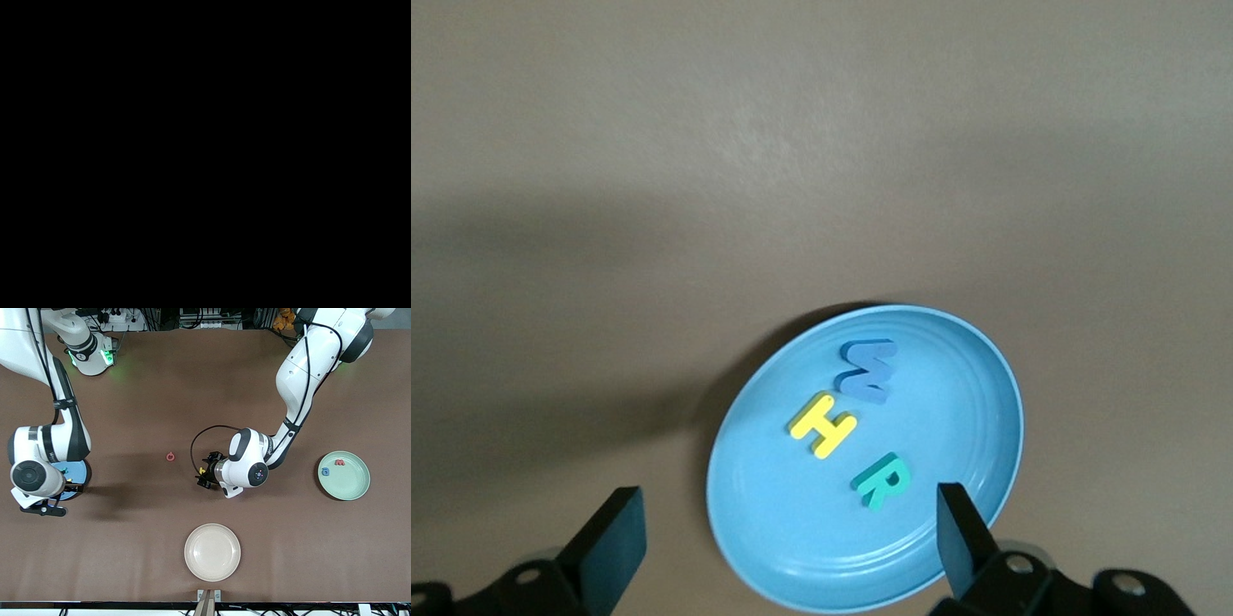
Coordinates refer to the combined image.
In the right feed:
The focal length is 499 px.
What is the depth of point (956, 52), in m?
0.271
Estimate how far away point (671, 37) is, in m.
0.228
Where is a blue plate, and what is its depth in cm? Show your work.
Location: (924, 398)
Opposite edges: (743, 580), (986, 336)
Apparent size = √((986 - 743)² + (580 - 336)²) = 344 px
Physical size ≈ 19.5 cm
Distance = focal length · physical size / apparent size = 499 · 19.5 / 344 = 28.3 cm
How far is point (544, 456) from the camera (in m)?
0.253
